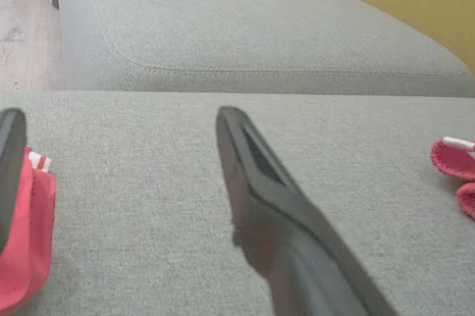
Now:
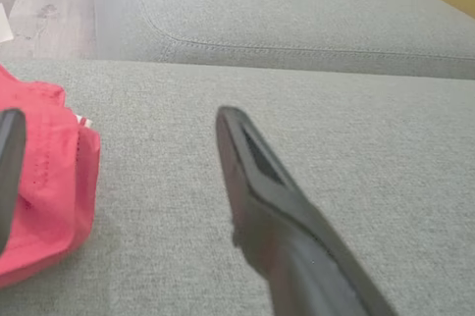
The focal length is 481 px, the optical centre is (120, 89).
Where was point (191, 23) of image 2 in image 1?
[153, 48]
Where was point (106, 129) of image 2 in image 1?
[66, 166]
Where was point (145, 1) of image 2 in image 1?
[108, 27]
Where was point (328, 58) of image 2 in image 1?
[286, 78]
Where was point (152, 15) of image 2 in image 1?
[115, 41]
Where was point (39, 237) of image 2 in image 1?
out of view
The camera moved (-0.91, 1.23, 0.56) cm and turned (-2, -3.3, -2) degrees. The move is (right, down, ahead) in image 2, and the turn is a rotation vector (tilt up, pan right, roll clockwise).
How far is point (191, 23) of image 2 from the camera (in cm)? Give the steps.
Match in image 1: (153, 48)
Lens distortion: small
Without the rotation = (153, 48) rotated by (2, 3.3, 2) degrees = (183, 32)
Disparity in y = 32 - 23 = 9 px, too small to triangulate
Depth: about 61.5 cm
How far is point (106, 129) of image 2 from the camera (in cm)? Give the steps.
Match in image 1: (66, 166)
Lens distortion: small
Without the rotation = (66, 166) rotated by (2, 3.3, 2) degrees = (92, 147)
Disparity in y = 147 - 129 = 18 px
Pixels from centre = 147 - 89 = 58 px
Depth = (focal length * move down - pixels from centre * move ahead) / disparity = (481 * 1.23 - 58 * 0.56) / 18 = (591.63 - 32.48) / 18 = 559.15 / 18 = 31.1 cm
